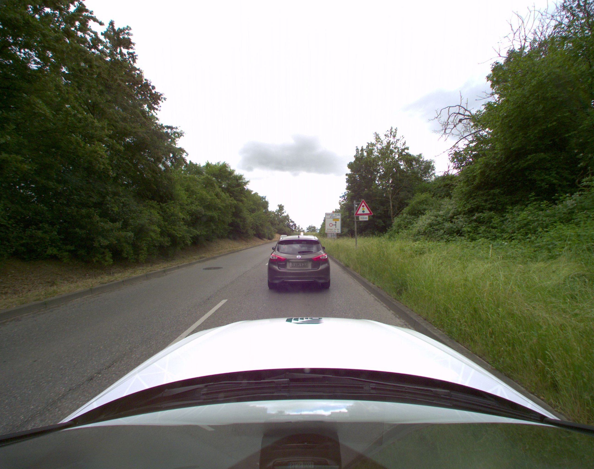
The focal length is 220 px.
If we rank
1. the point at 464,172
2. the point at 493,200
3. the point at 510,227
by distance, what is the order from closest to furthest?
the point at 510,227, the point at 493,200, the point at 464,172

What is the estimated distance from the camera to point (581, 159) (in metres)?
9.26

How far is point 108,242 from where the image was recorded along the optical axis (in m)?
7.99

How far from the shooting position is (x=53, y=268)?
22.7 ft

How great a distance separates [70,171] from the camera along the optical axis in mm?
7458

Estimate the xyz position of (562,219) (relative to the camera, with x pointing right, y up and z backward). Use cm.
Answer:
(963, 51, -820)

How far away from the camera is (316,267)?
5.92 meters

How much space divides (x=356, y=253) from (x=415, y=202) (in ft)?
51.4

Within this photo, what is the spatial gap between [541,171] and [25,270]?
19.9m

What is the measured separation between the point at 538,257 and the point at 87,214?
1320cm

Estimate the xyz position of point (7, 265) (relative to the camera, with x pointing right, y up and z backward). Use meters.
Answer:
(-7.64, -0.82, -5.78)

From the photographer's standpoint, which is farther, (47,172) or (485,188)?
(485,188)

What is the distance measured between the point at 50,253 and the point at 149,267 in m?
3.09

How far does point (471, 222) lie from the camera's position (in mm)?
12600

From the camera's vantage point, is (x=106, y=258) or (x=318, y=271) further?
(x=106, y=258)

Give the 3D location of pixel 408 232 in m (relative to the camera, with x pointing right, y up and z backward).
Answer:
(8.13, 0.03, -16.85)

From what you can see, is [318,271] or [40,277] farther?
[40,277]

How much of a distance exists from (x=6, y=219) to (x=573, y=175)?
19.7m

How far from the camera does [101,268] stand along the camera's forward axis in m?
8.17

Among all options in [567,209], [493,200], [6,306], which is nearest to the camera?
[6,306]

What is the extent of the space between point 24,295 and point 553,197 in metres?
19.4

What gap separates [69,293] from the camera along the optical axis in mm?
5265

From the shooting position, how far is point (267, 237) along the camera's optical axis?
4319 cm
